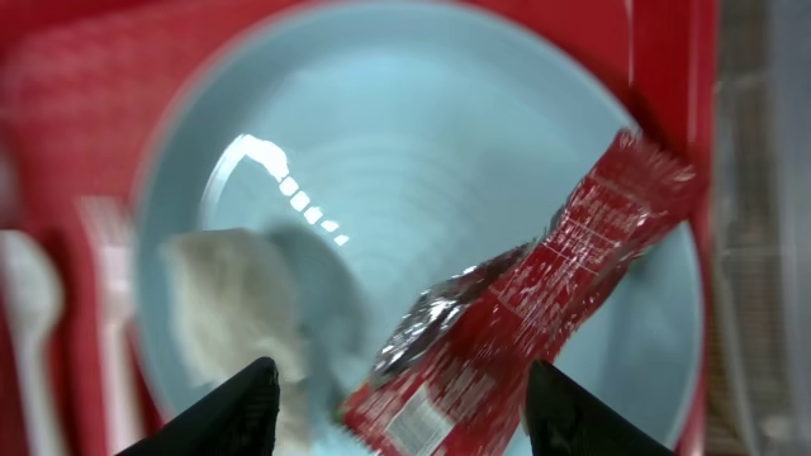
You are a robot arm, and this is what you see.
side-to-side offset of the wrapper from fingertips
Right: 1.0 centimeters.
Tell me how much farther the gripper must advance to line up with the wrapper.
1.7 centimeters.
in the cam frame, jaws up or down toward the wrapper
Down.
